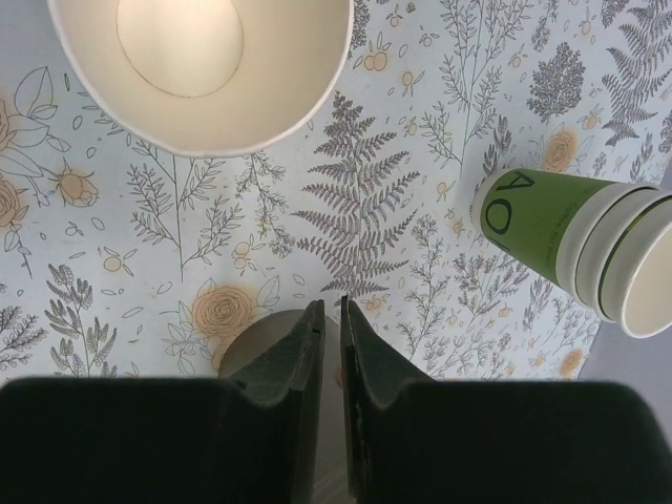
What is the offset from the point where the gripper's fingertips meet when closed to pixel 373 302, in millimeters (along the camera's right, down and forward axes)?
(32, 19, 191)

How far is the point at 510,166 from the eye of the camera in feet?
1.136

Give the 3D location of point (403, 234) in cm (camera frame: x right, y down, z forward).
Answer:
(5.3, -1.7, 32.6)

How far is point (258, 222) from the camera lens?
0.271 metres

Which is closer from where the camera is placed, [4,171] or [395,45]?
[4,171]

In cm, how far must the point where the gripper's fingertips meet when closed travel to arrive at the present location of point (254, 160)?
13.9

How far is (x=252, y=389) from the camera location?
0.073 m

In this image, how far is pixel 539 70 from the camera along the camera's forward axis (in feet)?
1.047

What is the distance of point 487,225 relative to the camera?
32.8 cm

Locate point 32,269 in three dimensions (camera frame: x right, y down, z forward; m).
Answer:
(-0.168, 0.007, 0.225)

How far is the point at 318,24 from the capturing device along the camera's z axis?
15.2cm

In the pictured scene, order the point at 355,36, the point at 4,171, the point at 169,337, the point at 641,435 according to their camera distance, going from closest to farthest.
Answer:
the point at 641,435
the point at 4,171
the point at 355,36
the point at 169,337

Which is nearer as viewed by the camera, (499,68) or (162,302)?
(162,302)

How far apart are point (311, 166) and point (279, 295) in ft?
0.312

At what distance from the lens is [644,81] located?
375mm

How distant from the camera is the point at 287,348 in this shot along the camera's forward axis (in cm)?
10.0

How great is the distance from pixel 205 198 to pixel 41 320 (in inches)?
4.64

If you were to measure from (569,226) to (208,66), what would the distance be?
0.763ft

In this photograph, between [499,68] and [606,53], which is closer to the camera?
[499,68]

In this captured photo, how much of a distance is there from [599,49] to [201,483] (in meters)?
0.421

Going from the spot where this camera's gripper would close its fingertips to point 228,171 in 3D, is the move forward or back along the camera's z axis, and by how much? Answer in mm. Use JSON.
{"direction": "forward", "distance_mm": 100}

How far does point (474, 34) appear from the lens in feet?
0.929

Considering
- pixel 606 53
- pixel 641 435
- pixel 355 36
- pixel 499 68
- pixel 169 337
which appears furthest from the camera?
pixel 606 53

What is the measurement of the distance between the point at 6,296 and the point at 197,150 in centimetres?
17.3

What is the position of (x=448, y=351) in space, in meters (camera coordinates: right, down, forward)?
(0.111, 0.093, 0.407)

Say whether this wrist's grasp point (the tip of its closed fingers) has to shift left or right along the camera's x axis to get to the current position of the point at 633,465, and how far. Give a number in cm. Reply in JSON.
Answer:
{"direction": "right", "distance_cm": 2.3}

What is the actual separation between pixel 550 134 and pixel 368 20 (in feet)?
0.646
